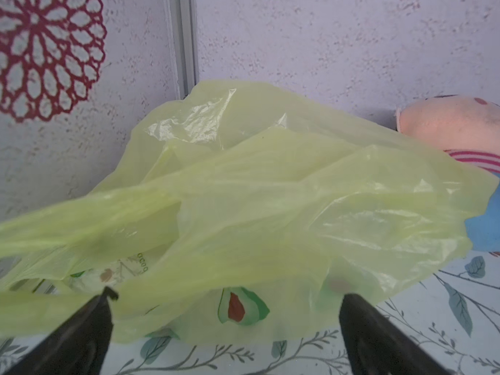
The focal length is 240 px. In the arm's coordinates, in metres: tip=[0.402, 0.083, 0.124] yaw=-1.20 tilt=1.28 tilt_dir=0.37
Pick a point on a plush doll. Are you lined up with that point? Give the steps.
Plush doll: pixel (460, 124)
Going straight down, the gripper lands at: (233, 370)
Gap right in the image ≈ 0.211 m
Gap up in the image ≈ 0.157 m
Image right, in the arm's axes = (cos(yaw), sin(yaw)) = (cos(-1.20), sin(-1.20)) = (0.362, -0.932)
Image up, in the arm's axes = (-sin(yaw), cos(yaw)) = (0.932, 0.362)
Move = gap right · image right + gap up · image up = 0.211 · (0.362, -0.932) + 0.157 · (0.932, 0.362) = (0.223, -0.140) m
New position = tip + move = (0.402, 0.083) + (0.223, -0.140) = (0.625, -0.057) m
Length of the move = √(0.223² + (-0.140)²) = 0.263 m
Lined up (within 0.02 m)? 0.263 ≥ 0.02, so no
